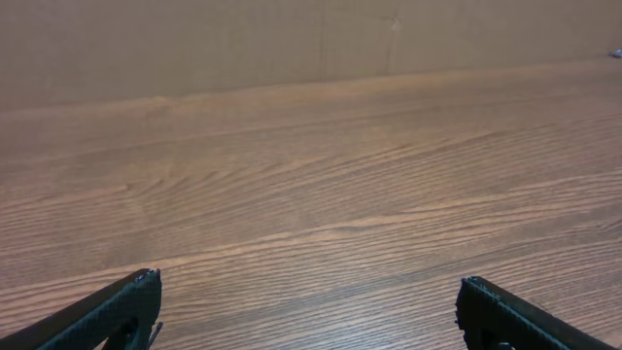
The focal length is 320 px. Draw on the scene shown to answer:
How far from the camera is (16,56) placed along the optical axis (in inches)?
18.69

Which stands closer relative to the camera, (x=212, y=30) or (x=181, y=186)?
(x=181, y=186)

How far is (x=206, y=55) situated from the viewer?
54.7 cm

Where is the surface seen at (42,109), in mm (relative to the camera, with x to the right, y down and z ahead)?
(-446, -110, 517)

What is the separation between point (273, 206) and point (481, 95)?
475 millimetres

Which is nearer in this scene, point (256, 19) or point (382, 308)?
point (382, 308)

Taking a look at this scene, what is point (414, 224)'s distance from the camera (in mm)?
329

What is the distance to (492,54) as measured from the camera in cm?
70.8

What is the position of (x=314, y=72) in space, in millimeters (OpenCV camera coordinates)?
(5, -202, 619)

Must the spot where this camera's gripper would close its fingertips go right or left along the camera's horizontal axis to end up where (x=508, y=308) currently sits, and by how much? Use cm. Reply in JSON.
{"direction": "right", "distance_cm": 4.7}

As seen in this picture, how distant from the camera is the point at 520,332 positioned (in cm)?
6.9

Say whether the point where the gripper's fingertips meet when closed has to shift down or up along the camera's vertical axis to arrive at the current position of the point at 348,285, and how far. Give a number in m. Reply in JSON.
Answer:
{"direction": "down", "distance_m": 0.061}

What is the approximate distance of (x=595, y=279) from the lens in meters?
0.28

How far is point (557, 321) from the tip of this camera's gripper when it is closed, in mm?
60

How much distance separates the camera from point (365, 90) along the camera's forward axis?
23.57 inches

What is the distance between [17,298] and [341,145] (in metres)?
0.37

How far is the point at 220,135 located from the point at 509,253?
0.39 metres

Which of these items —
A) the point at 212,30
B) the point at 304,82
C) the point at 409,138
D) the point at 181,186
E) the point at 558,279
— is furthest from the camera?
the point at 304,82

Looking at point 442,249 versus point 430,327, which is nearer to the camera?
point 430,327

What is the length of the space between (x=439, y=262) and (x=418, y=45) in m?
0.51

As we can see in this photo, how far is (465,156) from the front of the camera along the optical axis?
431 mm

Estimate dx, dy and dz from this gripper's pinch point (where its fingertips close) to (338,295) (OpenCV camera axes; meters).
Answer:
(0.023, 0.066, 0.169)

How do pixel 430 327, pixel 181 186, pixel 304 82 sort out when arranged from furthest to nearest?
pixel 304 82
pixel 181 186
pixel 430 327

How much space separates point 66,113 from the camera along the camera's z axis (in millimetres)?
506

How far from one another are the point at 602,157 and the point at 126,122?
69.6 centimetres

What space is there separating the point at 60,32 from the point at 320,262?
0.52 meters

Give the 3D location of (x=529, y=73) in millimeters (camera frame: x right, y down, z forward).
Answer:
(480, -226, 691)
